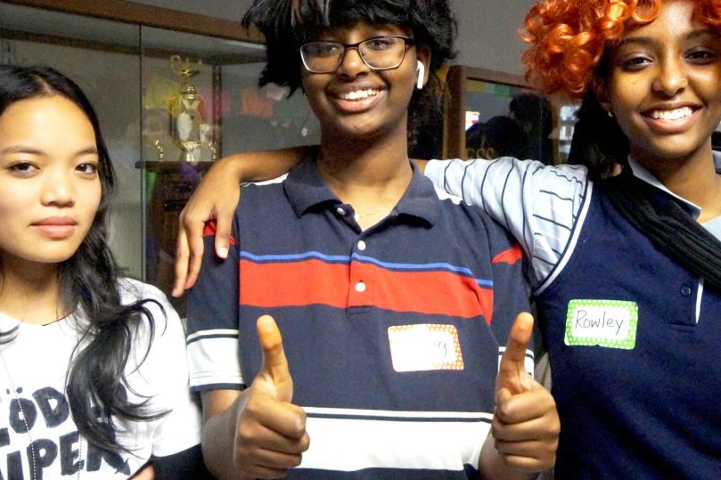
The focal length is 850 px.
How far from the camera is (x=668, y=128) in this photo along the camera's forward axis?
1309 mm

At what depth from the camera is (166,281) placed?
2434 mm

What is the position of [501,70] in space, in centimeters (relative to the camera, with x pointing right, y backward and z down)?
(80, -479, -96)

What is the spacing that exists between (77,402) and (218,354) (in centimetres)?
21

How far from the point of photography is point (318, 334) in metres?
1.29

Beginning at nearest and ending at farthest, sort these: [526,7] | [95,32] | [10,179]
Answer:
[10,179] < [95,32] < [526,7]

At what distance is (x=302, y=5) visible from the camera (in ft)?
4.52

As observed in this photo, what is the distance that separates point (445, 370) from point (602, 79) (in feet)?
1.89

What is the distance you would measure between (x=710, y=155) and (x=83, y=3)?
1.59m

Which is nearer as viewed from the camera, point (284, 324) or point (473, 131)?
point (284, 324)

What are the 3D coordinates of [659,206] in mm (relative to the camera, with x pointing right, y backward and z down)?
(479, -1351, -54)

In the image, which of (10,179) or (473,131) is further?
(473,131)

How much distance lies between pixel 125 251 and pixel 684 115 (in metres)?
1.66

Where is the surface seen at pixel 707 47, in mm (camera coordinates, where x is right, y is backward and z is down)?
(555, -1342, -308)

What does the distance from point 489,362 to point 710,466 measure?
353mm

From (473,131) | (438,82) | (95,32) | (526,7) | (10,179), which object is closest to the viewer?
(10,179)

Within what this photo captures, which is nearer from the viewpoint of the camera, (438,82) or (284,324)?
(284,324)

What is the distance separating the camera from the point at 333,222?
138cm

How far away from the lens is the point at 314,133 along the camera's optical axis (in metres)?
3.09

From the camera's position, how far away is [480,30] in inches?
181

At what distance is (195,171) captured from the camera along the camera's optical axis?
2689 mm

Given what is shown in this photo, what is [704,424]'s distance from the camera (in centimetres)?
125

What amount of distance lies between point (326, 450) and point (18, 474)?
44cm
